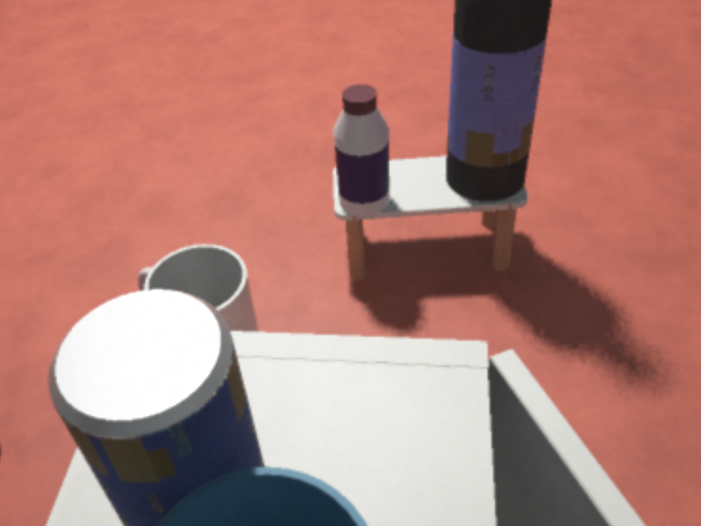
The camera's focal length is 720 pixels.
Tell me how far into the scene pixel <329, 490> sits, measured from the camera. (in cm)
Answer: Depth: 25.2 cm.
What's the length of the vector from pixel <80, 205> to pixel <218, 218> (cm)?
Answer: About 18.2 cm.
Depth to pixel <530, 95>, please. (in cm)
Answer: The camera is 62.6 cm from pixel <530, 95>.
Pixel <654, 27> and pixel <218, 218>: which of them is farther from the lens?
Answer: It's pixel <654, 27>.
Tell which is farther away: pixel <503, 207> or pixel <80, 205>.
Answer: It's pixel <80, 205>.
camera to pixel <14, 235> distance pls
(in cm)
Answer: 83.2 cm or so.
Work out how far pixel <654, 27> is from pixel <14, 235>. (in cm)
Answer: It comes to 93.1 cm.
